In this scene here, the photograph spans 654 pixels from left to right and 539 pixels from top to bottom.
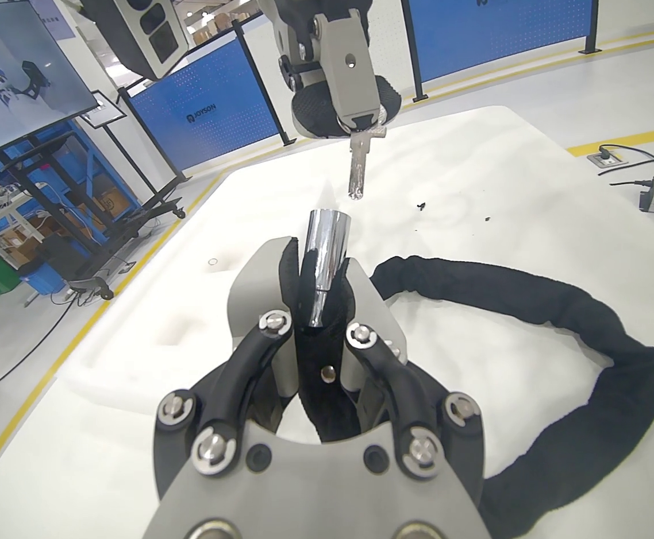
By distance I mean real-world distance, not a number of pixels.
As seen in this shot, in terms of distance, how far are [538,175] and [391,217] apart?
0.171m

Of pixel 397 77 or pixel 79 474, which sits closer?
pixel 79 474

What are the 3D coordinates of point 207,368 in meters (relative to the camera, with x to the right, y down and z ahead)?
(-0.084, 0.069, 0.190)

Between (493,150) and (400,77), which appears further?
(400,77)

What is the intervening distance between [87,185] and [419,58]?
3212 millimetres

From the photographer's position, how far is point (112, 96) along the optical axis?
106.60 inches

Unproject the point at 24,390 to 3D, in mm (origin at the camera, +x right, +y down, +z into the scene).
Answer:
(-1654, 667, 1340)

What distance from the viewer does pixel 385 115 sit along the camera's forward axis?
0.454ft

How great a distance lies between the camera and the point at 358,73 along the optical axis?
4.97 inches

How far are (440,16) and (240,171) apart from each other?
269.6cm

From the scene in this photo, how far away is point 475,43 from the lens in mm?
2280

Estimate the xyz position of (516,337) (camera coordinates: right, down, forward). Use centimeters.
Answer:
(12.6, 4.5, 18.2)

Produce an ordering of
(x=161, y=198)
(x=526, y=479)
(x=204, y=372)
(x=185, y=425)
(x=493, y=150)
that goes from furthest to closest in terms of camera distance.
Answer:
(x=161, y=198) → (x=493, y=150) → (x=204, y=372) → (x=526, y=479) → (x=185, y=425)

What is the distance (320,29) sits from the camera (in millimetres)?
123

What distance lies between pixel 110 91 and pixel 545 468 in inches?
158.98

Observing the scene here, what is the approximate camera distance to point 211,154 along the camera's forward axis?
3265 mm

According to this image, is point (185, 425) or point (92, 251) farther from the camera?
point (92, 251)

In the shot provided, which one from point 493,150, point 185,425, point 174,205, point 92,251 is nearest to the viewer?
point 185,425

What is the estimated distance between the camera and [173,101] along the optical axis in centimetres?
284.9

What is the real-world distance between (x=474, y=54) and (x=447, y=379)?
10.481 ft

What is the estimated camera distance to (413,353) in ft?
0.644

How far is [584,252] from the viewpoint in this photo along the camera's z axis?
0.214 m

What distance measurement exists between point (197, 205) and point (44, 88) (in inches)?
52.10
